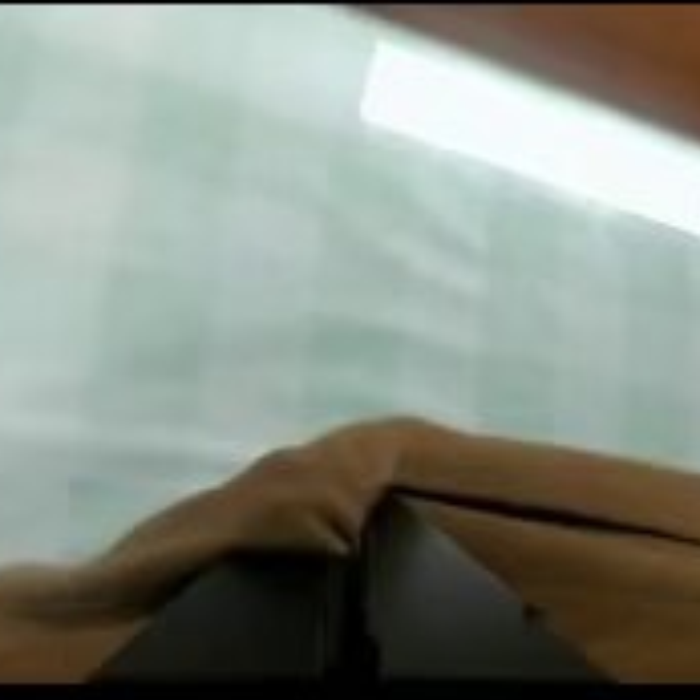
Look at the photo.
1. Need the farther of the spot at (325, 34) and the spot at (621, 95) from the camera.
the spot at (621, 95)
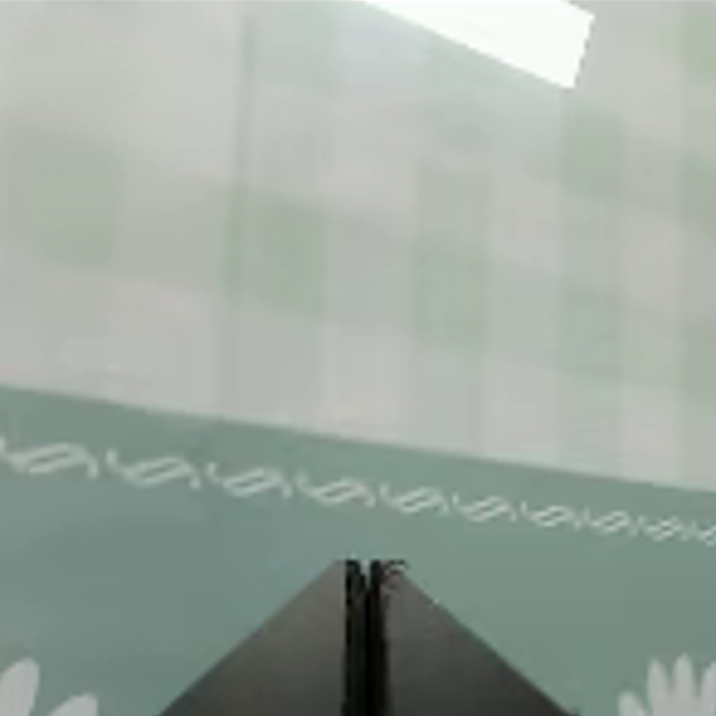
2. Need the farther of the spot at (99, 508) and the spot at (367, 280) from the camera.
the spot at (367, 280)
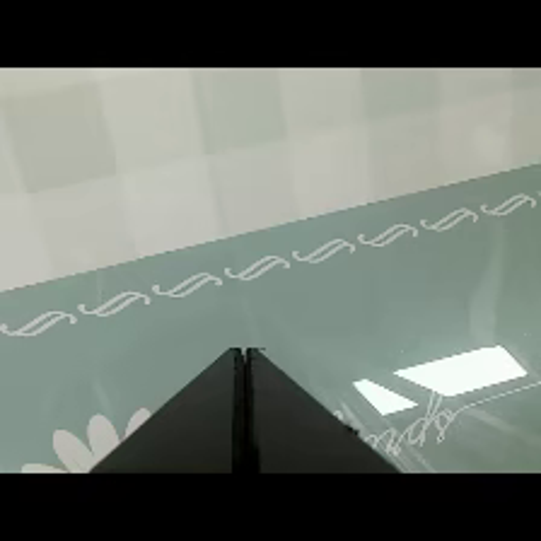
3. Need the farther of the spot at (421, 365) and the spot at (80, 356) from the camera.
the spot at (421, 365)
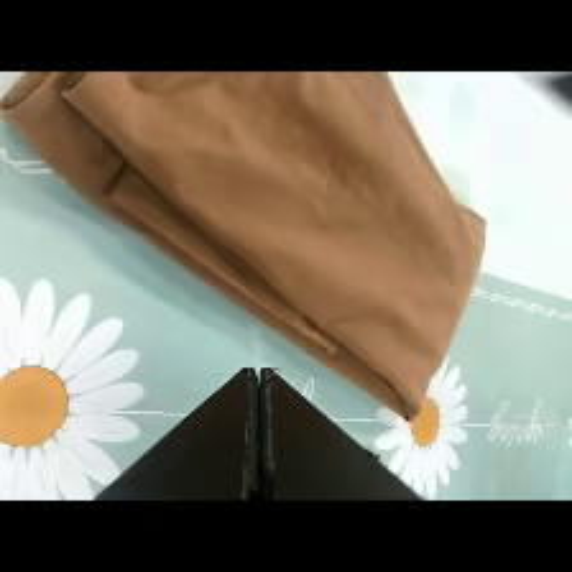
4. Need the farther of the spot at (34, 376) and the spot at (307, 208) from the camera.
the spot at (307, 208)
